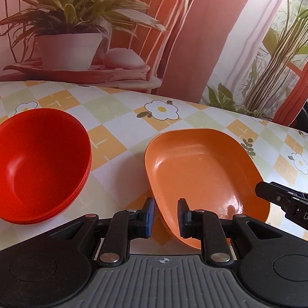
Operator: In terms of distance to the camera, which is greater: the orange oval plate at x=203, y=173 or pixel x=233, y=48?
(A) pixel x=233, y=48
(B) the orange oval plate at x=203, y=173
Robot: (A)
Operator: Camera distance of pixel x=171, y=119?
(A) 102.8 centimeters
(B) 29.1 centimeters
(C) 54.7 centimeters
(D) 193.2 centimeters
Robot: (B)
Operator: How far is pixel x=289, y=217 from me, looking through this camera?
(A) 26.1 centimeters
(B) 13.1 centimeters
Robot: (B)
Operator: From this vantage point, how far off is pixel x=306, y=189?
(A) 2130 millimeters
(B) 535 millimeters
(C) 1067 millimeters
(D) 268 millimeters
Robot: (D)
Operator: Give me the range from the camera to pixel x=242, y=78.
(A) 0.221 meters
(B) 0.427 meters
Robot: (B)
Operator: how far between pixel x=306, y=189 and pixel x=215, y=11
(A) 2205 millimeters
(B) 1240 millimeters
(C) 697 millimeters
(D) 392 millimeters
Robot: (D)
